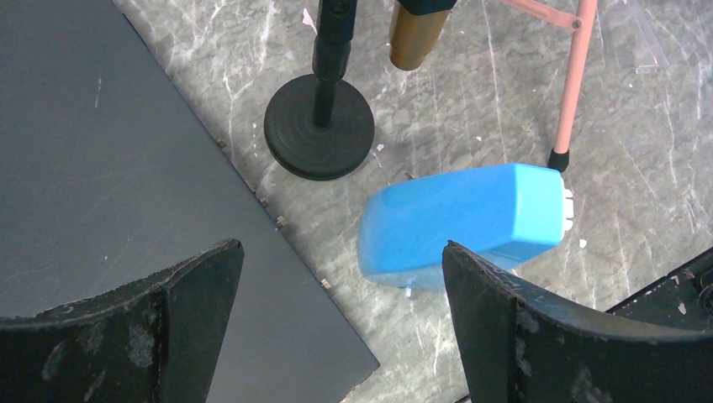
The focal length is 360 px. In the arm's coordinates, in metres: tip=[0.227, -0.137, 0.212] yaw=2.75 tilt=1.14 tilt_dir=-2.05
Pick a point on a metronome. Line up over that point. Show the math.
Metronome: at (467, 218)
Where the gripper would land: (312, 272)
Gap right in the picture ≈ 0.073 m
Gap up in the picture ≈ 0.022 m
Picture right, in the arm's axes = (cos(yaw), sin(yaw)) = (cos(2.75), sin(2.75)) = (-0.924, 0.382)
Picture up, in the arm's axes = (-sin(yaw), cos(yaw)) = (-0.382, -0.924)
Move = gap right * picture right + gap up * picture up = 0.073 * (-0.924, 0.382) + 0.022 * (-0.382, -0.924) = (-0.076, 0.008) m
Goal = tip + move = (0.227, -0.137) + (-0.076, 0.008) = (0.151, -0.129) m
Length of the move = sqrt((-0.076)^2 + 0.008^2) = 0.076 m
Lined up before moving (within 0.02 m)? 0.076 >= 0.02, so no
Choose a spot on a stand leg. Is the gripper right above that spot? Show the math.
Stand leg: at (574, 76)
Where the gripper would land: (312, 272)
Gap right in the picture ≈ 0.224 m
Gap up in the picture ≈ 0.174 m
Picture right, in the arm's axes = (cos(yaw), sin(yaw)) = (cos(2.75), sin(2.75)) = (-0.924, 0.382)
Picture up, in the arm's axes = (-sin(yaw), cos(yaw)) = (-0.382, -0.924)
Move = gap right * picture right + gap up * picture up = 0.224 * (-0.924, 0.382) + 0.174 * (-0.382, -0.924) = (-0.273, -0.075) m
Goal = tip + move = (0.227, -0.137) + (-0.273, -0.075) = (-0.046, -0.212) m
Length of the move = sqrt((-0.273)^2 + (-0.075)^2) = 0.283 m
Lined up (within 0.02 m)? 0.283 >= 0.02, so no
